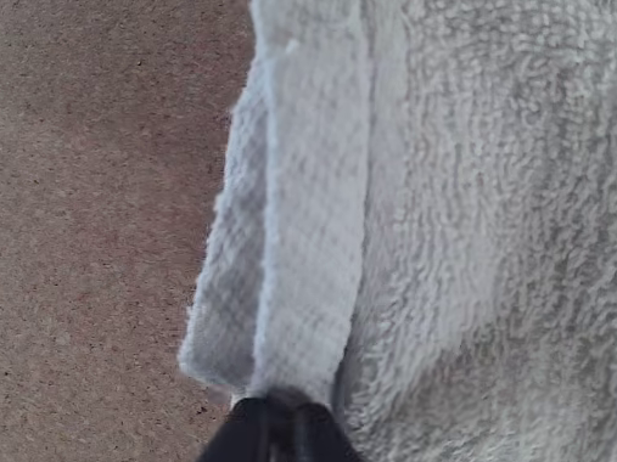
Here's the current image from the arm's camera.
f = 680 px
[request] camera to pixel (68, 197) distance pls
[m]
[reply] I'd say 0.164 m.
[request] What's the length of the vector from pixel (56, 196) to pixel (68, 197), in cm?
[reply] Around 0.4 cm.
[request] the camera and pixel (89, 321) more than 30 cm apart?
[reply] no
